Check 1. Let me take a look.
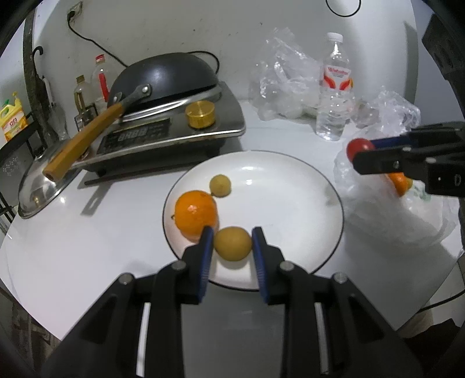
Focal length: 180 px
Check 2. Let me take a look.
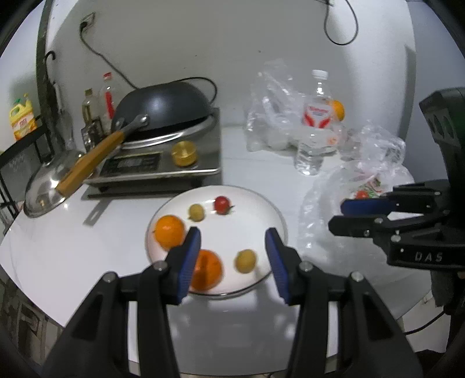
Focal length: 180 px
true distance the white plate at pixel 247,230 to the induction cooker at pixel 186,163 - 0.133 m
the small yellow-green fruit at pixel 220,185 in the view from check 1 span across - 0.026 m
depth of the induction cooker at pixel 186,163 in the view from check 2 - 0.263 m
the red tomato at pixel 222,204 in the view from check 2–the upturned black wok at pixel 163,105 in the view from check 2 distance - 0.273 m
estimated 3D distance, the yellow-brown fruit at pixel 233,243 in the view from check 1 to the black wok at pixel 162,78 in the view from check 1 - 0.336 m
